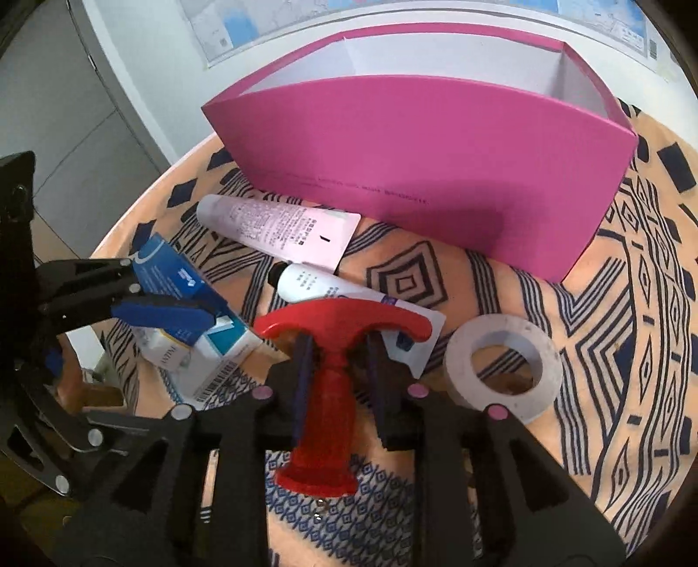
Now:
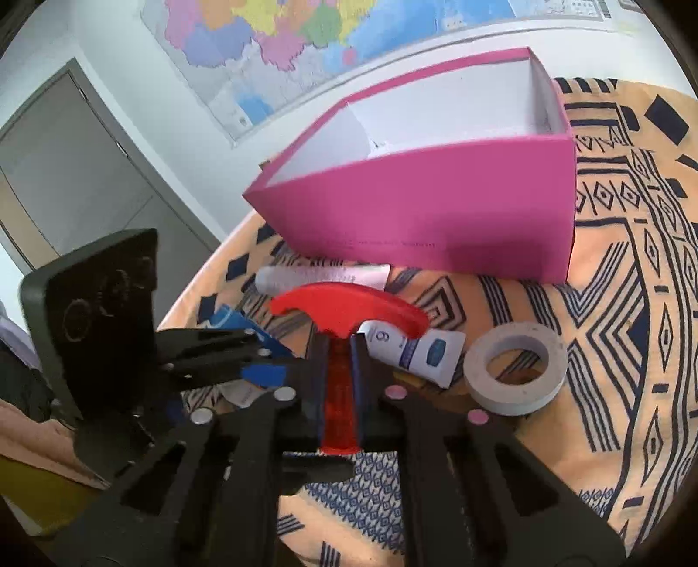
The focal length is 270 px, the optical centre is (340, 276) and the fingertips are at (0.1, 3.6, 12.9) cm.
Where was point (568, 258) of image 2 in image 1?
[576, 258]
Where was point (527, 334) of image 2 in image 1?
[520, 333]
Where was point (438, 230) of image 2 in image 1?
[433, 187]
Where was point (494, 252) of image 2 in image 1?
[494, 228]
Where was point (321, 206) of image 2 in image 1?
[292, 132]
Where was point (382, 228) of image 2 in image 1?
[363, 172]
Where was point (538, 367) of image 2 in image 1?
[524, 373]
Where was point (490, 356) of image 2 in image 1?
[475, 350]
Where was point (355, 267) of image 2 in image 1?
[317, 209]
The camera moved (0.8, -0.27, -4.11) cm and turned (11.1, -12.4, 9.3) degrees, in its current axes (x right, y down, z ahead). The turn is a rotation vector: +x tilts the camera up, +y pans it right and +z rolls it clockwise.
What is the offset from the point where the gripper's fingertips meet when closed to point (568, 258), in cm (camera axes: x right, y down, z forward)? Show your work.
Same point in image 1: (576, 258)
Lens distortion: too large to triangulate
Depth by eye ≈ 11.5 cm
Right of the camera ≈ 13.3 cm
Down from the camera ≈ -1.0 cm
From the fingertips = (right, down, depth) - fingertips = (13.3, -1.0, 11.5) - (0.1, 3.6, 12.9) = (13.2, -4.6, -1.4) cm
Between the fingers? no
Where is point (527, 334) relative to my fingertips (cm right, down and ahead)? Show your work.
Same point in image 1: (520, 333)
Lens distortion: significant, but it mostly cancels in the depth
Corrected for the turn = (520, 333) rotated by (-11.1, 12.4, -9.3) degrees = (650, 365)
Parallax in x = 650 - 527 = 123 px
Pixels from centre = 650 - 340 = 310 px
Depth = (focal length * move right - pixels from centre * move ahead) / parallax = (270 * 0.8 - 310 * (-4.11)) / 123 = (216 - (-1274.1)) / 123 = 1490.1 / 123 = 12.1 cm
Right of the camera ≈ 10.4 cm
Down from the camera ≈ 3.2 cm
From the fingertips = (right, down, depth) - fingertips = (10.4, 3.2, 12.1) - (0.1, 3.6, 12.9) = (10.3, -0.4, -0.8) cm
Between the fingers? no
